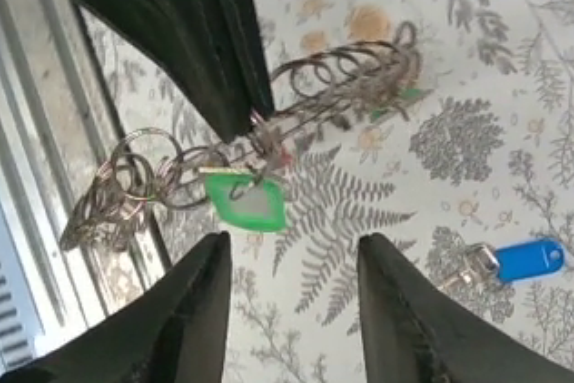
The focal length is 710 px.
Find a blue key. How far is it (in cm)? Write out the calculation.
Pixel: (540, 256)
Edges: (498, 267), (564, 252)
Apparent span = sqrt((564 - 498)^2 + (267 - 252)^2) = 68 px
Physical span ≈ 4.5 cm
Depth = focal length * physical span / apparent span = 710 * 4.5 / 68 = 47.0 cm
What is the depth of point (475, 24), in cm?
48.4
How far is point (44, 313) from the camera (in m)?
0.473
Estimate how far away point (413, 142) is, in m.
0.480
